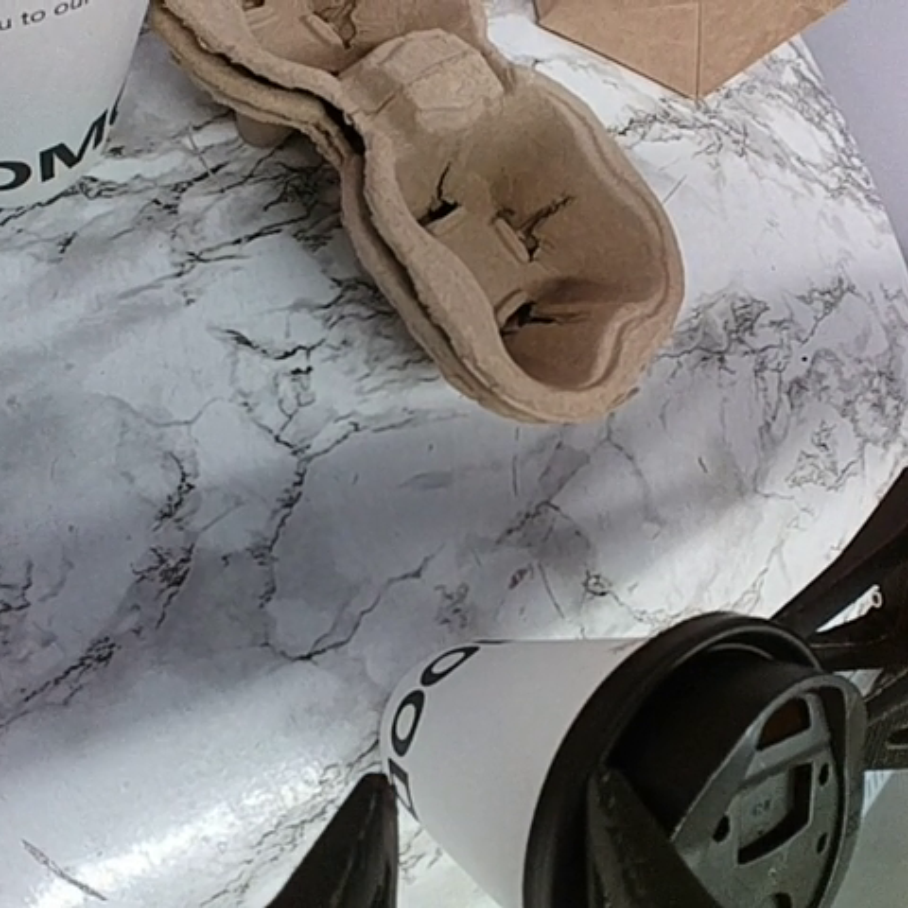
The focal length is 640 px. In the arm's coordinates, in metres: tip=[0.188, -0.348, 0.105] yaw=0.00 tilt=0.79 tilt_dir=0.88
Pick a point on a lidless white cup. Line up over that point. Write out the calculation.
Lidless white cup: pixel (8, 86)
Going straight down, the gripper lands at: (311, 690)
Gap right in the picture ≈ -0.094 m
Gap up in the picture ≈ 0.133 m
Picture right, in the arm's axes = (cos(yaw), sin(yaw)) = (cos(0.00), sin(0.00)) = (1.000, 0.000)
Picture up, in the arm's axes = (-sin(yaw), cos(yaw)) = (0.000, 1.000)
Move = gap right × picture right + gap up × picture up = -0.094 × (1.000, 0.000) + 0.133 × (0.000, 1.000) = (-0.094, 0.133) m
Target = tip + move = (0.188, -0.348) + (-0.094, 0.133) = (0.094, -0.215) m
Length of the move = √((-0.094)² + 0.133²) = 0.163 m
Lined up before the move (within 0.02 m)? 0.163 ≥ 0.02, so no
